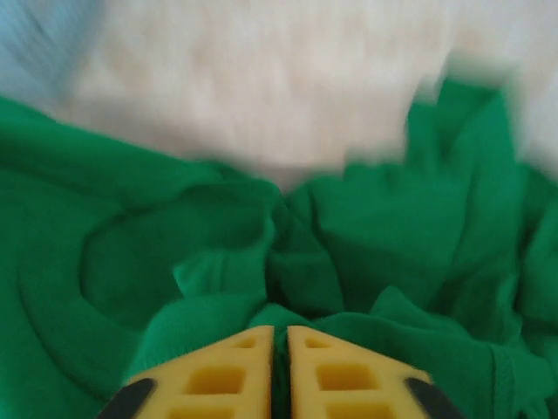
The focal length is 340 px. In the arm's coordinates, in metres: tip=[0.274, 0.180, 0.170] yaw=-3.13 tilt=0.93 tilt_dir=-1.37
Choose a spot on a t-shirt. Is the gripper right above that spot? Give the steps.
T-shirt: at (366, 227)
Spot straight below the gripper: (337, 366)
Gap right in the picture: about 0.029 m
Gap up in the picture: about 0.086 m
Picture right, in the arm's axes = (cos(yaw), sin(yaw)) = (cos(-3.13), sin(-3.13)) = (-1.000, -0.012)
Picture up, in the arm's axes = (-sin(yaw), cos(yaw)) = (0.012, -1.000)
Move = gap right * picture right + gap up * picture up = 0.029 * (-1.000, -0.012) + 0.086 * (0.012, -1.000) = (-0.028, -0.086) m
Goal = tip + move = (0.274, 0.180) + (-0.028, -0.086) = (0.246, 0.094) m
Distance to move = sqrt((-0.028)^2 + (-0.086)^2) = 0.090 m
Lined up (within 0.02 m)? 0.090 >= 0.02, so no
